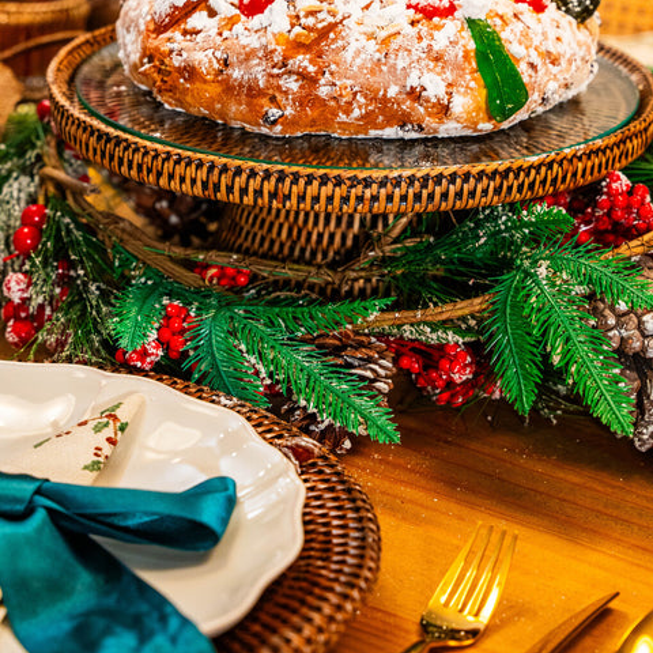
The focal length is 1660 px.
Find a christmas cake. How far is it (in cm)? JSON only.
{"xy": [362, 22], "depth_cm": 86.6}
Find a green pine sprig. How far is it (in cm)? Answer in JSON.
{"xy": [256, 343], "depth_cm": 84.5}
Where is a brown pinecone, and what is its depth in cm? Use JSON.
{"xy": [359, 365], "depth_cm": 85.2}
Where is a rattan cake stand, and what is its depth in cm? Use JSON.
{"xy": [342, 169], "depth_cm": 81.3}
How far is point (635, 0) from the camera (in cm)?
144.3
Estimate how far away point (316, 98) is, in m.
0.856
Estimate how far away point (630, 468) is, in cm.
84.4
